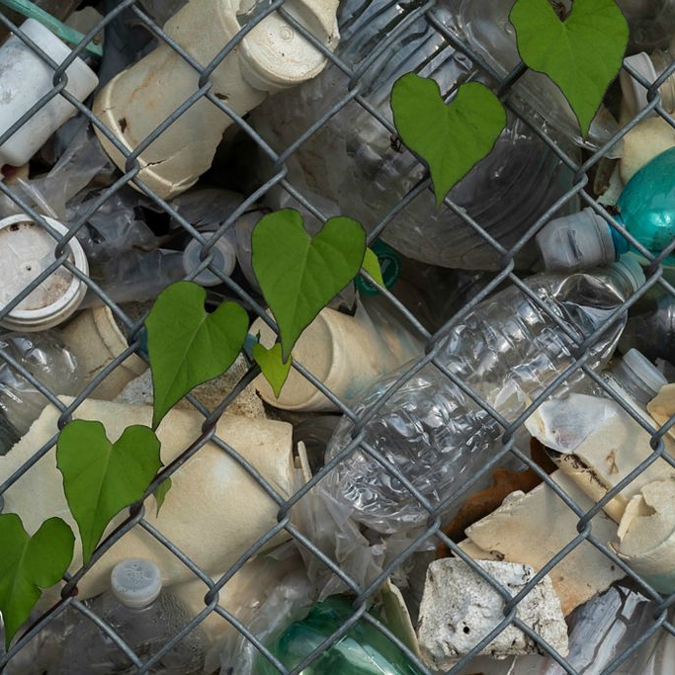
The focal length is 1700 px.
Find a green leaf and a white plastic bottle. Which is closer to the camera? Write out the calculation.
Green leaf: pixel (302, 267), depth ≈ 69.8 cm
White plastic bottle: pixel (11, 104), depth ≈ 83.3 cm
Compare the depths: 69.8 < 83.3
Closer to the camera: green leaf
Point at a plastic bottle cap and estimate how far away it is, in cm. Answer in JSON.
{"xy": [21, 268], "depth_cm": 82.6}
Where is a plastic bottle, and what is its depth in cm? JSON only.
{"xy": [451, 416], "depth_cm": 89.6}
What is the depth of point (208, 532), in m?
0.811
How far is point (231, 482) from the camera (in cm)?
81.0
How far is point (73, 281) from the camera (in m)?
0.836
